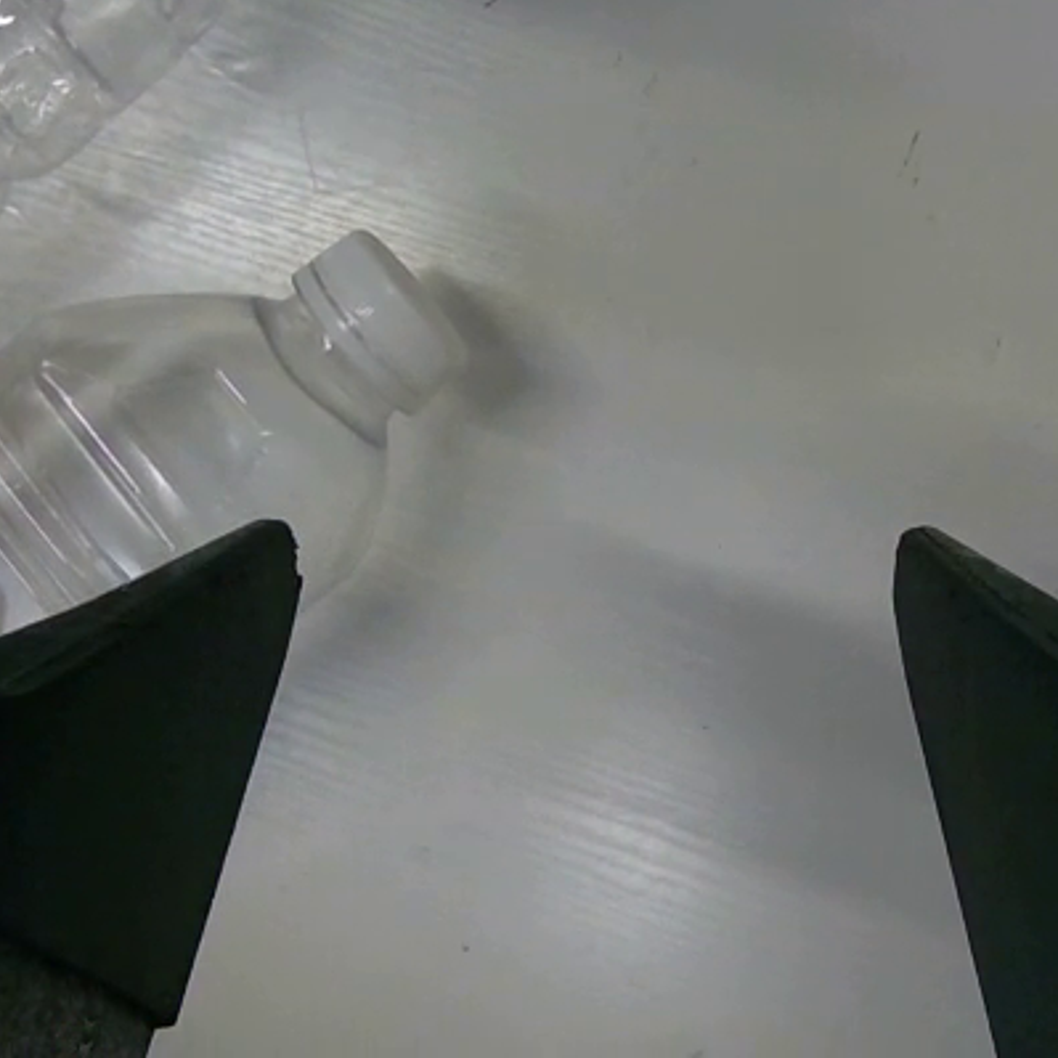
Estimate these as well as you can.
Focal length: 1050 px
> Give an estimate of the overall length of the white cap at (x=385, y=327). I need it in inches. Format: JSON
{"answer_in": 1.5}
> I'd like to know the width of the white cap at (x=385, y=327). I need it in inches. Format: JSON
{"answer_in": 0.9}
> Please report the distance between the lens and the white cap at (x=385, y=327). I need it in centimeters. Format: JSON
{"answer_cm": 21.7}
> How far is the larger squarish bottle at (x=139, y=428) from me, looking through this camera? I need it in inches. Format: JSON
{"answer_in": 8.1}
